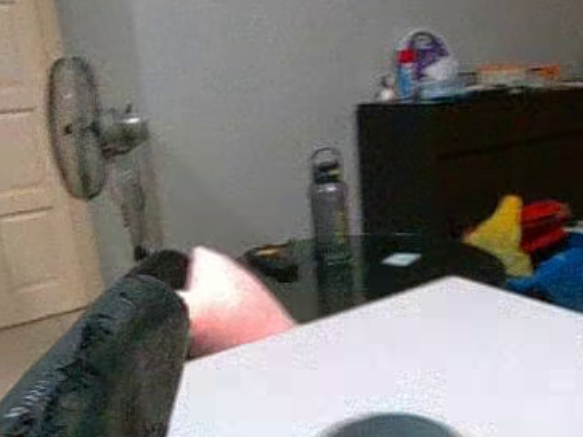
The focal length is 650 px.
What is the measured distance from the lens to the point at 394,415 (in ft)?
1.149

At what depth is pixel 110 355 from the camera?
0.077 metres

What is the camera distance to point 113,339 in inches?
3.13

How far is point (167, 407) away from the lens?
93mm

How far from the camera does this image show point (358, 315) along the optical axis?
0.733 meters

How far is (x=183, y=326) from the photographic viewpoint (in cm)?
9.9

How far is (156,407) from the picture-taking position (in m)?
0.087

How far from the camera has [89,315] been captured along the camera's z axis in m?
0.083

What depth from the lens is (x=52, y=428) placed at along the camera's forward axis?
66 millimetres
